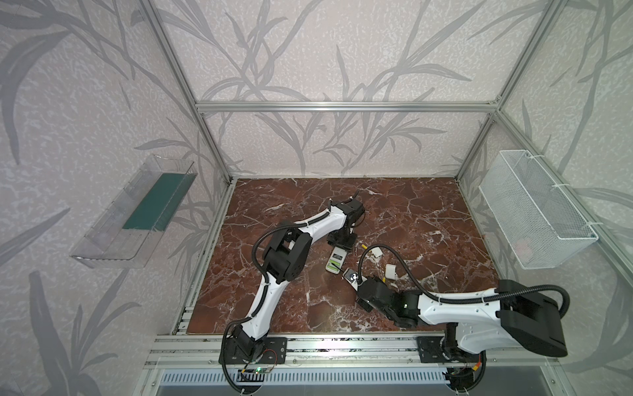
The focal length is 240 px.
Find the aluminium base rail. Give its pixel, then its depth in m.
(166, 351), 0.769 m
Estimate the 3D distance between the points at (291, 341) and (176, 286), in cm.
47.3
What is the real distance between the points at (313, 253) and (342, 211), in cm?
32.4
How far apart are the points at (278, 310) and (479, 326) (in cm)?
60.6
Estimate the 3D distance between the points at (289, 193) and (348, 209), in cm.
50.5
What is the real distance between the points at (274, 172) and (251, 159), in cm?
13.0
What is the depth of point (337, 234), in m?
0.848
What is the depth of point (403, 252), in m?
0.983
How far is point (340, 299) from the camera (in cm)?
86.1
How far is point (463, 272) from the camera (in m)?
0.930
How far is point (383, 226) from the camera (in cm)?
106.4
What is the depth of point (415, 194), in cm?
118.2
